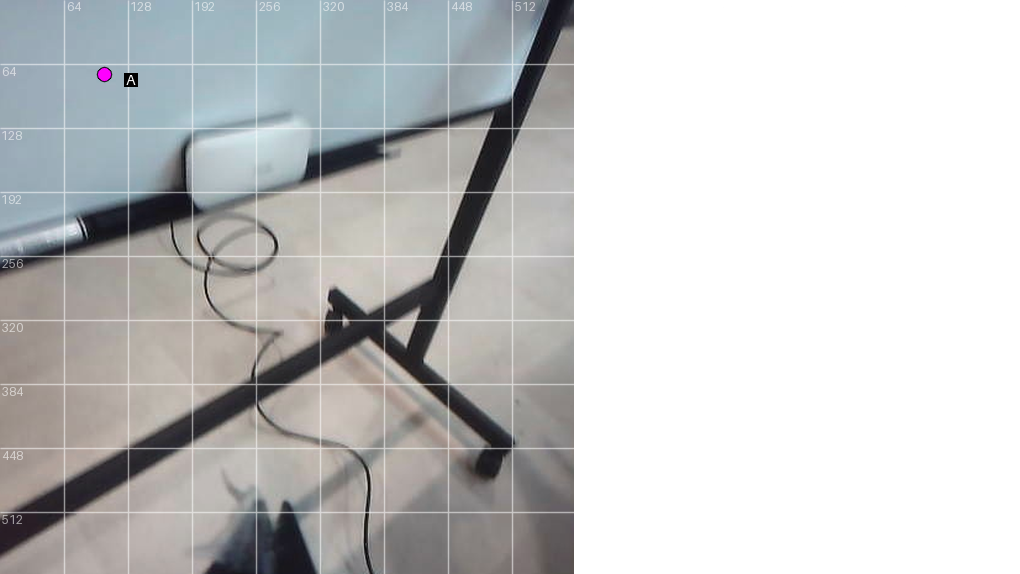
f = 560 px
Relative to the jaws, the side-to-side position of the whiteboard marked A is 14.9 cm to the left.
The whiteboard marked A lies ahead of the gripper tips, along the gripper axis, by 35.7 cm.
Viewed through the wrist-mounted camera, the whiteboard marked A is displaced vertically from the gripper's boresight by 2.5 cm up.
